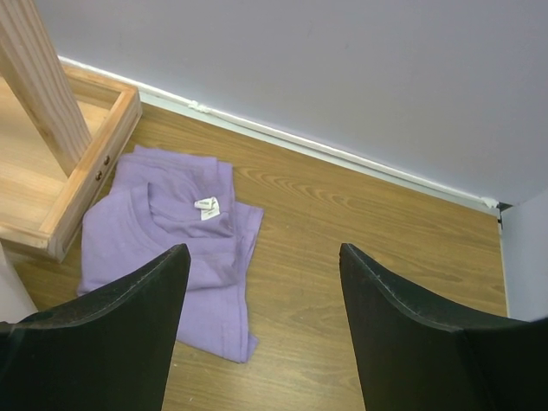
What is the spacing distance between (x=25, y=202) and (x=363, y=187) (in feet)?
1.471

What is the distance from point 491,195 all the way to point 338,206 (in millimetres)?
286

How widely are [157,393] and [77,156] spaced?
345 millimetres

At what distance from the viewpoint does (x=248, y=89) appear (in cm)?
49.0

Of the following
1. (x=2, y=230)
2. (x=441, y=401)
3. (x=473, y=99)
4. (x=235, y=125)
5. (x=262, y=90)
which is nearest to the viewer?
(x=441, y=401)

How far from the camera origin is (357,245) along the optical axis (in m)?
0.475

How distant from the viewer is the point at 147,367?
0.102m

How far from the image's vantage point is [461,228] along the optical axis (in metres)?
0.527

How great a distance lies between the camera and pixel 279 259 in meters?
0.441

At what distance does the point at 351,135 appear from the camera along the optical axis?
20.55 inches

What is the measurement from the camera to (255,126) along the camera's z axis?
0.533 meters

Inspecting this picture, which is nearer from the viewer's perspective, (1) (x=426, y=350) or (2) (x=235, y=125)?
(1) (x=426, y=350)

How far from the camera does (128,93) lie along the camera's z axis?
1.456 feet

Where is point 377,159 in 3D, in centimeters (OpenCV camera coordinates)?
(16.7, -7.4, 55.1)

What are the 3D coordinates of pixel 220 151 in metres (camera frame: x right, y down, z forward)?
(-0.078, -0.078, 0.496)

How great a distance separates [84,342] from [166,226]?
1.103ft

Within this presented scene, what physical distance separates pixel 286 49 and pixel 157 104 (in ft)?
0.713

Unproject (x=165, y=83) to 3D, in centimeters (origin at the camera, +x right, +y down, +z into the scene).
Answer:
(-16.4, -18.5, 51.6)

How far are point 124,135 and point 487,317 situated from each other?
467 mm

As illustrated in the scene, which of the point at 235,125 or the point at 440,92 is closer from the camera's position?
the point at 440,92

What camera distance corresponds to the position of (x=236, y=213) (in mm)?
450

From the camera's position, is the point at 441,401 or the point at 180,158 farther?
the point at 180,158

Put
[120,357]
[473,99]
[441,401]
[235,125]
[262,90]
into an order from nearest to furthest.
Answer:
[441,401]
[120,357]
[473,99]
[262,90]
[235,125]
